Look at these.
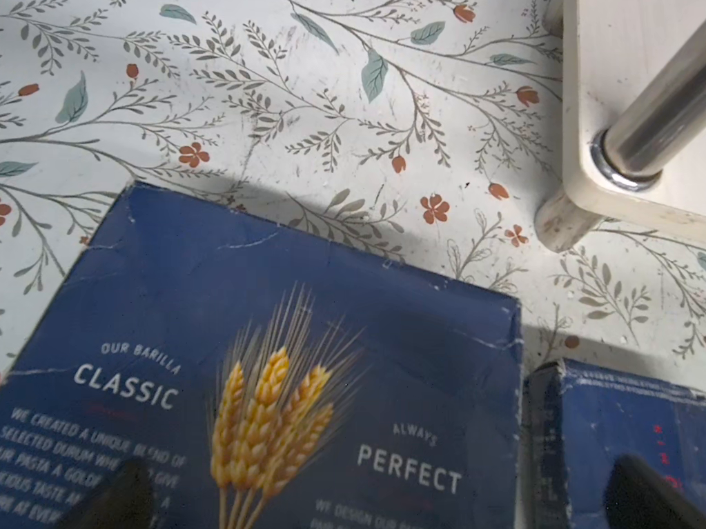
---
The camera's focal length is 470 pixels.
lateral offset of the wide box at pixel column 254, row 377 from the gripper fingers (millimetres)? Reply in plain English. 34 mm to the left, more or less.
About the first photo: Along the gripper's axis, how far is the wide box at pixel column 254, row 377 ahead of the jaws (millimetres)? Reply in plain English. About 38 mm, forward only.
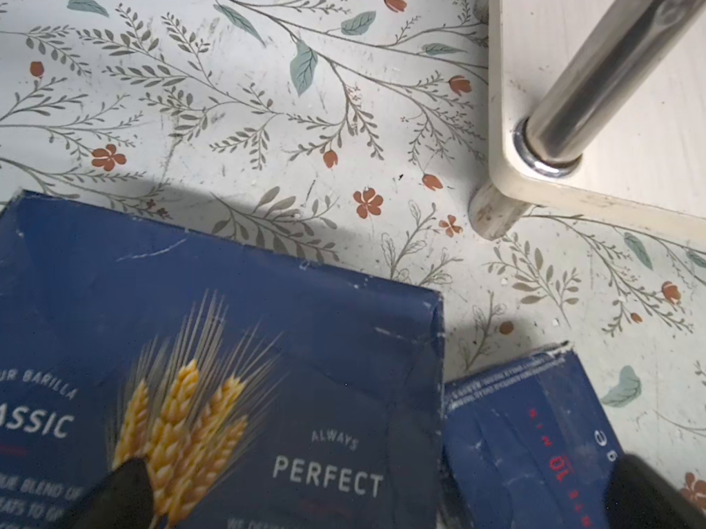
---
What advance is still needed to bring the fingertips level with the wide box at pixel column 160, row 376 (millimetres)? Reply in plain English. Around 34 mm forward.
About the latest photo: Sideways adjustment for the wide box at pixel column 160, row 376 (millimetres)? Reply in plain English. Probably 58 mm to the left.
